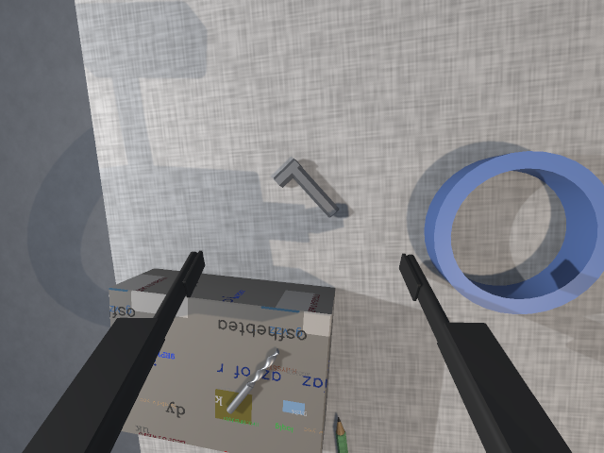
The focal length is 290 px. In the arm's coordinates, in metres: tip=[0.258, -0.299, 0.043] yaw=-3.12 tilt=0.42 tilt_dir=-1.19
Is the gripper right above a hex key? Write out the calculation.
Hex key: at (307, 186)
Spot straight below the gripper: (316, 236)
Gap right in the image: about -0.006 m
Gap up in the image: about 0.035 m
Image right, in the arm's axes = (cos(yaw), sin(yaw)) = (cos(-3.12), sin(-3.12)) = (-1.000, -0.022)
Image up, in the arm's axes = (-sin(yaw), cos(yaw)) = (0.022, -1.000)
Move = gap right * image right + gap up * image up = -0.006 * (-1.000, -0.022) + 0.035 * (0.022, -1.000) = (0.007, -0.035) m
Goal = tip + move = (0.258, -0.299) + (0.007, -0.035) = (0.265, -0.334) m
Length of the move = sqrt(0.007^2 + (-0.035)^2) = 0.036 m
Lined up (within 0.02 m)? 0.036 >= 0.02, so no
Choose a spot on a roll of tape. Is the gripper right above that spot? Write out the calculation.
Roll of tape: at (573, 253)
Spot straight below the gripper: (316, 236)
Gap right in the image: about 0.157 m
Gap up in the image: about -0.001 m
Image right, in the arm's axes = (cos(yaw), sin(yaw)) = (cos(-3.12), sin(-3.12)) = (-1.000, -0.022)
Image up, in the arm's axes = (-sin(yaw), cos(yaw)) = (0.022, -1.000)
Move = gap right * image right + gap up * image up = 0.157 * (-1.000, -0.022) + (-0.001) * (0.022, -1.000) = (-0.157, -0.002) m
Goal = tip + move = (0.258, -0.299) + (-0.157, -0.002) = (0.101, -0.301) m
Length of the move = sqrt((-0.157)^2 + (-0.002)^2) = 0.157 m
Lined up (within 0.02 m)? 0.157 >= 0.02, so no
